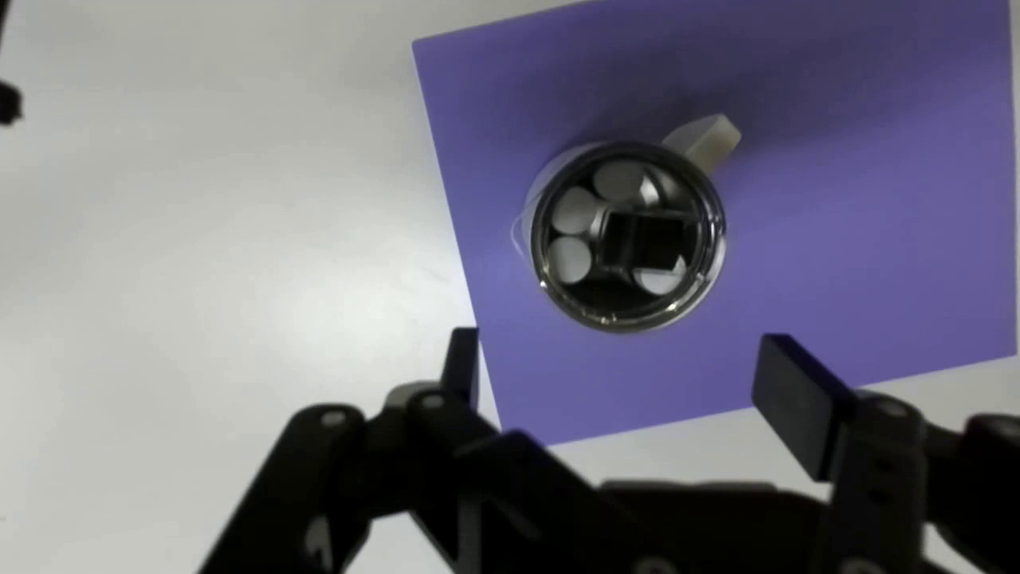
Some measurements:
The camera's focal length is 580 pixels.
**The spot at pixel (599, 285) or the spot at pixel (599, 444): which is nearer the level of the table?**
spot at pixel (599, 444)

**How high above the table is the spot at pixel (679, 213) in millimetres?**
96

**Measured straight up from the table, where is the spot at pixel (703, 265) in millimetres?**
101

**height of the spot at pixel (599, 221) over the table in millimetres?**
90

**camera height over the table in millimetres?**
350

